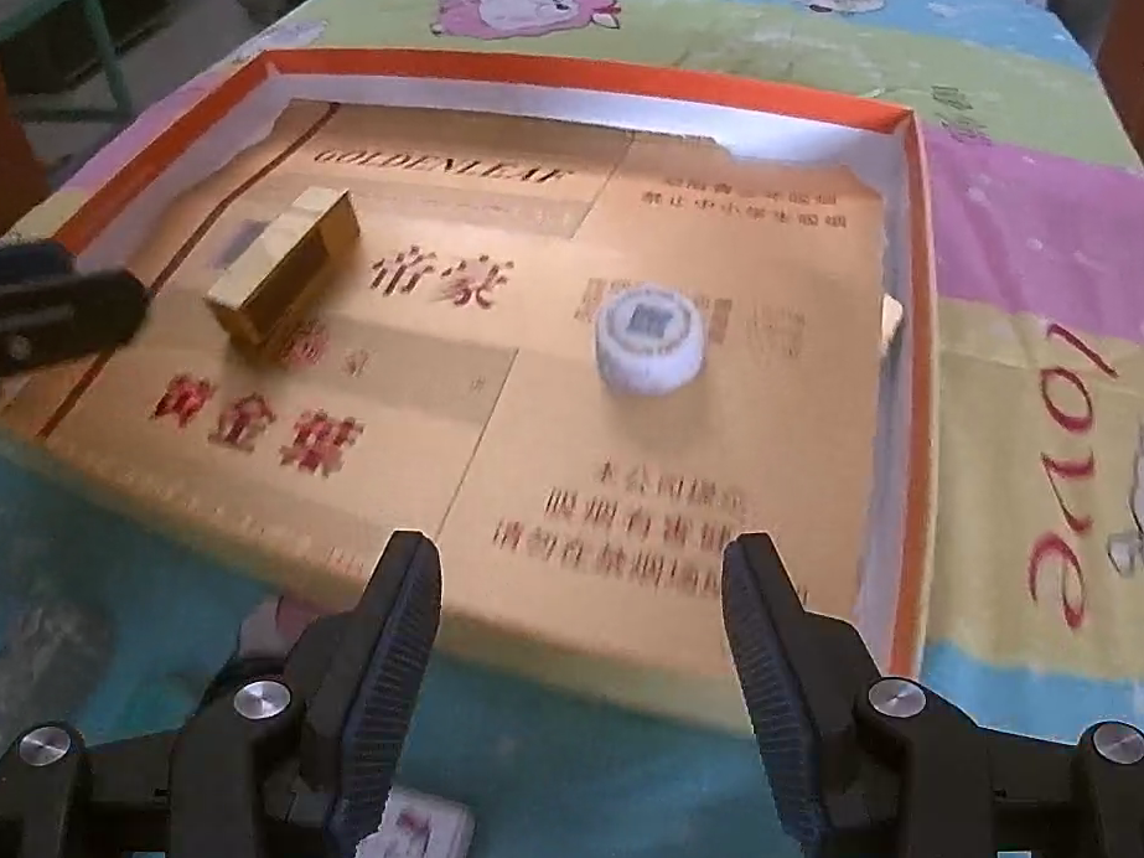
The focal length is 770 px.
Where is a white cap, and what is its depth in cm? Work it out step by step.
Location: (646, 329)
Endpoints: (595, 339), (705, 339)
Apparent size = 705 - 595 = 110 px
Actual size ~ 3.0 cm
Distance = focal length * actual size / apparent size = 770 * 3.0 / 110 = 21.0 cm
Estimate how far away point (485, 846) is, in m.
0.133
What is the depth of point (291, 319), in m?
0.238
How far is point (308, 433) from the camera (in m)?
0.208
